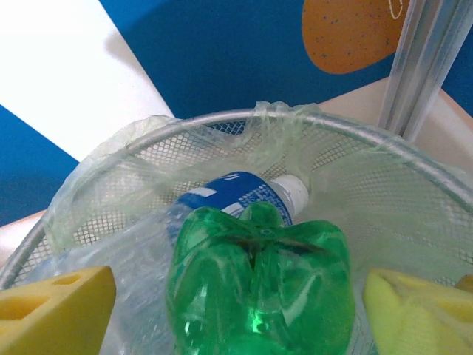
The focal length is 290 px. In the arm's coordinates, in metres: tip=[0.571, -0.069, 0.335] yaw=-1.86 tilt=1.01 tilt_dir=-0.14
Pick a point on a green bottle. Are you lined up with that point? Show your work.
Green bottle: at (259, 288)
Going straight down, the gripper lands at: (239, 281)
Gap right in the picture ≈ 0.007 m
Gap up in the picture ≈ -0.004 m
Picture right, in the arm's axes = (cos(yaw), sin(yaw)) = (cos(-1.86), sin(-1.86)) = (-0.285, -0.958)
Picture up, in the arm's axes = (-sin(yaw), cos(yaw)) = (0.958, -0.285)
Move = gap right × picture right + gap up × picture up = 0.007 × (-0.285, -0.958) + (-0.004) × (0.958, -0.285) = (-0.006, -0.006) m
Goal = tip + move = (0.571, -0.069) + (-0.006, -0.006) = (0.565, -0.075) m
Distance to move = √((-0.006)² + (-0.006)²) = 0.008 m
Lined up (within 0.02 m)? 0.008 < 0.02, so yes
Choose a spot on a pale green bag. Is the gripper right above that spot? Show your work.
Pale green bag: at (111, 170)
Going straight down, the gripper lands at: (239, 281)
Gap right in the picture ≈ -0.089 m
Gap up in the picture ≈ 0.075 m
Picture right, in the arm's axes = (cos(yaw), sin(yaw)) = (cos(-1.86), sin(-1.86)) = (-0.285, -0.958)
Picture up, in the arm's axes = (-sin(yaw), cos(yaw)) = (0.958, -0.285)
Move = gap right × picture right + gap up × picture up = -0.089 × (-0.285, -0.958) + 0.075 × (0.958, -0.285) = (0.097, 0.064) m
Goal = tip + move = (0.571, -0.069) + (0.097, 0.064) = (0.668, -0.005) m
Distance to move = √(0.097² + 0.064²) = 0.116 m
Lined up (within 0.02 m)? 0.116 ≥ 0.02, so no
